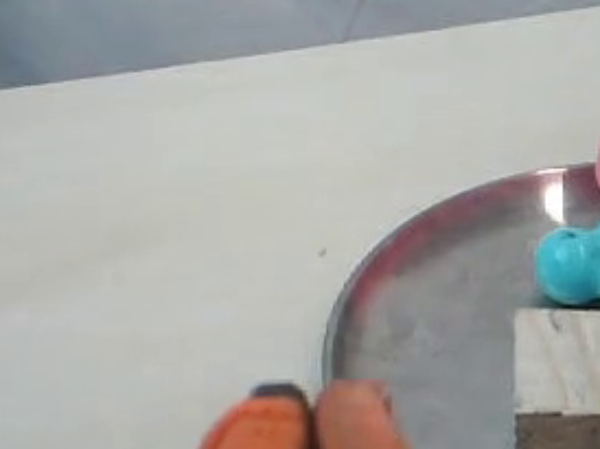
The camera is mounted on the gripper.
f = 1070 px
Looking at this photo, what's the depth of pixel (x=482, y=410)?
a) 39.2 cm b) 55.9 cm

a)

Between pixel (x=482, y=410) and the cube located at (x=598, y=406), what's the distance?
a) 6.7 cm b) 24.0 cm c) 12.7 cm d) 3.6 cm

a)

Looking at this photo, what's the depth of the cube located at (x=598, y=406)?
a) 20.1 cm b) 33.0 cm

b)

